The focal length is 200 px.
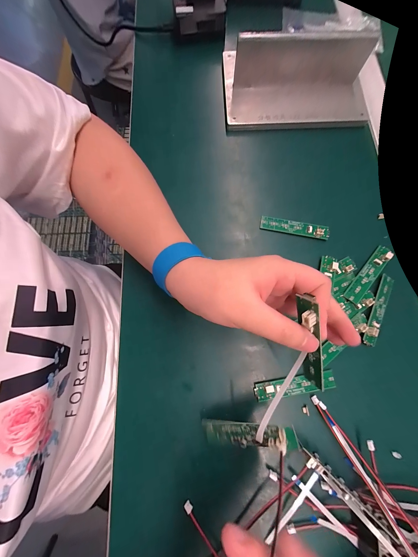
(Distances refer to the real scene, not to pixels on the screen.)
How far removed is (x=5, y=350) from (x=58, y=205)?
153 mm

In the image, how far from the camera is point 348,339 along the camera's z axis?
155 millimetres

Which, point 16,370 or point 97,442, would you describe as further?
point 97,442

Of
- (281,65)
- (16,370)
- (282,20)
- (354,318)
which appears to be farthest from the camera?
(282,20)

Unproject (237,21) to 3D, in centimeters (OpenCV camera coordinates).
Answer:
(4.8, -42.5, 33.6)

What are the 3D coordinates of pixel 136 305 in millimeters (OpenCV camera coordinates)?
(-82, 31, 230)

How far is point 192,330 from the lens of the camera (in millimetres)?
223

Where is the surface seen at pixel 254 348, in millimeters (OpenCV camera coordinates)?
(50, 77, 222)

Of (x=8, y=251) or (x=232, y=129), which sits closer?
(x=8, y=251)

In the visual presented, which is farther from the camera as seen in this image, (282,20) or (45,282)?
(282,20)

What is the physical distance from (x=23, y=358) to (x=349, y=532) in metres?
0.312

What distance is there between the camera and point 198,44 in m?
0.325

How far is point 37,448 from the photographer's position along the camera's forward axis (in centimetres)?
14.4

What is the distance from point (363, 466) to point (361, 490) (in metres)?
0.019

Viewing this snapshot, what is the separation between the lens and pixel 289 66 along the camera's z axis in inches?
10.55

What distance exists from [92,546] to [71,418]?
0.909 meters

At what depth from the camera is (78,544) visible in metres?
0.685

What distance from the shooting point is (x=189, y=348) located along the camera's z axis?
22.2cm

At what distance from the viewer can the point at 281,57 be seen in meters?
0.258

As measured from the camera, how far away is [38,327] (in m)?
0.149

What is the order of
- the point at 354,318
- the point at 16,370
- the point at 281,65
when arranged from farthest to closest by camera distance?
the point at 281,65, the point at 354,318, the point at 16,370

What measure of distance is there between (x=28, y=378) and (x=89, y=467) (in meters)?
0.194
